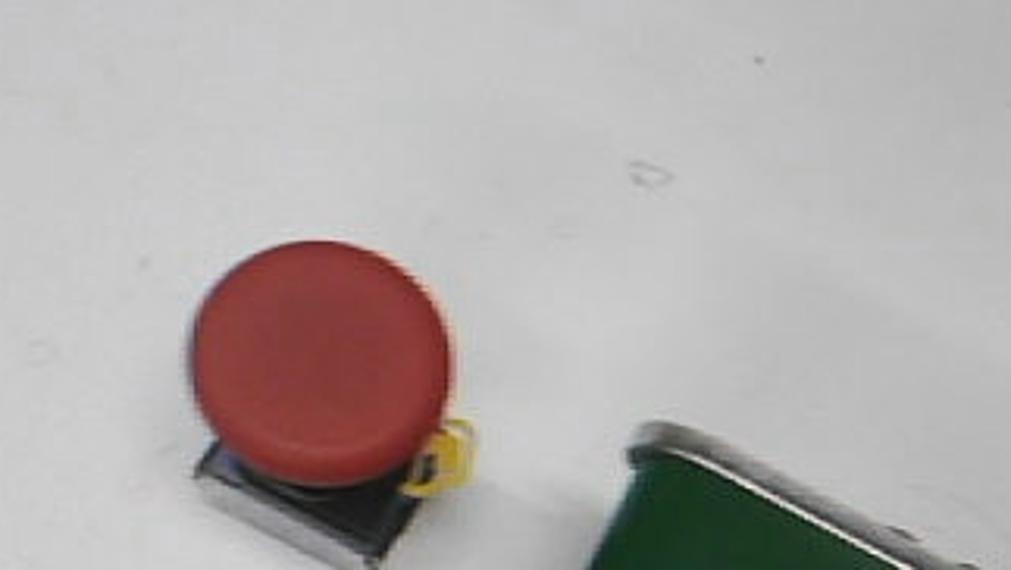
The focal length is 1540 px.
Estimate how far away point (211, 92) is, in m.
0.316
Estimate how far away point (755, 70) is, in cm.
35.0
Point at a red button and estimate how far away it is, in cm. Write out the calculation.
Position in the image: (323, 346)
Edges: (192, 363), (452, 363)
Apparent size = 452 − 192 = 260 px
Actual size ≈ 3.7 cm
Distance = focal length × actual size / apparent size = 1540 × 3.7 / 260 = 21.9 cm
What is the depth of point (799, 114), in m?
0.350
